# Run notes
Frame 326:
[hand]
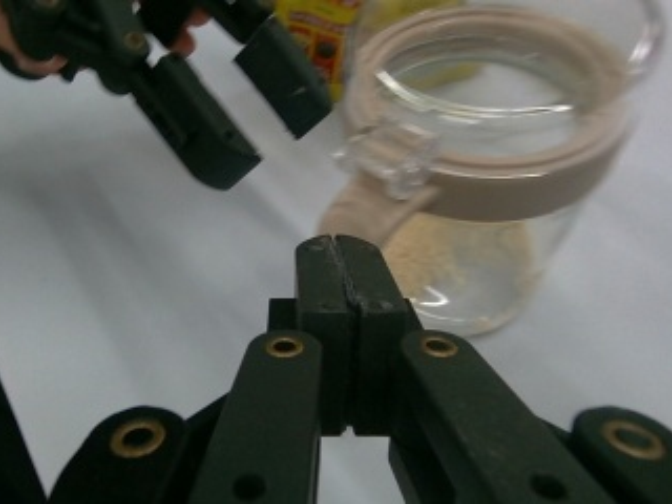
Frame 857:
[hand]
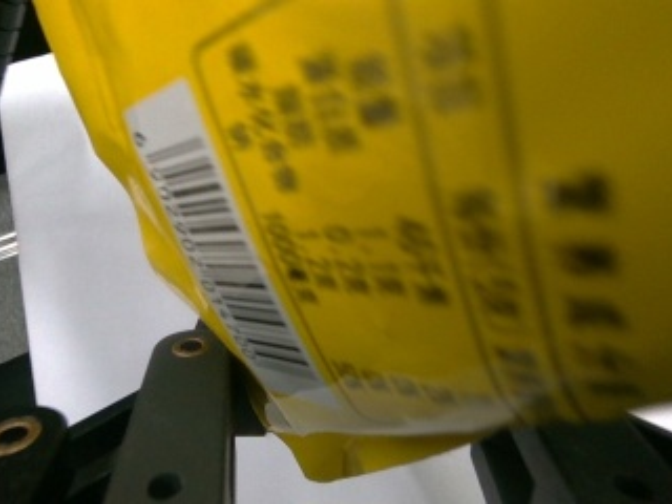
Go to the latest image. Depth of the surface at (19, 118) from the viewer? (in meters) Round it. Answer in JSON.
{"estimate_m": 0.27}

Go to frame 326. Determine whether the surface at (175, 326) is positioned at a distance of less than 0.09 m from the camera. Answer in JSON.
{"estimate": false}

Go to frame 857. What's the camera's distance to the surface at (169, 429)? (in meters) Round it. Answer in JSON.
{"estimate_m": 0.06}

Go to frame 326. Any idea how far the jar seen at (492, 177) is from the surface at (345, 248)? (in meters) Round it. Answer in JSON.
{"estimate_m": 0.05}

